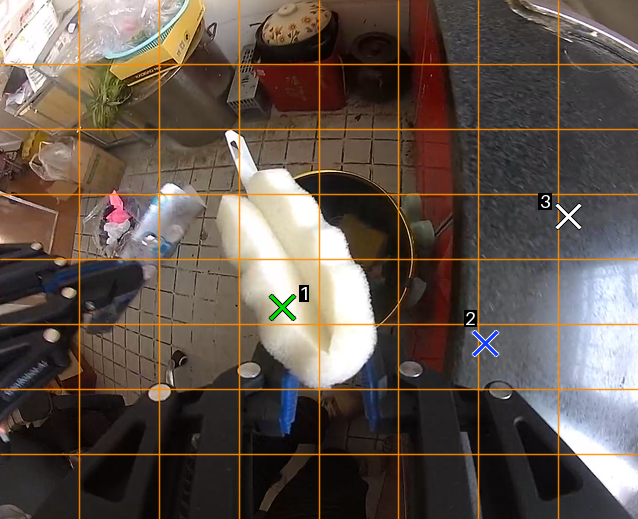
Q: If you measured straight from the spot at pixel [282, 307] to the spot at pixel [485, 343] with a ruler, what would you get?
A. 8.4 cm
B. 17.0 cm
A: A
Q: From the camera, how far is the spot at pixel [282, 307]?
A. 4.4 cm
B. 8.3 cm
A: B
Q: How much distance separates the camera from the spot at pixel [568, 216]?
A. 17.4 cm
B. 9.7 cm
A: B
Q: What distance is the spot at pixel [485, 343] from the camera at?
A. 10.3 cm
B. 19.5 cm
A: A
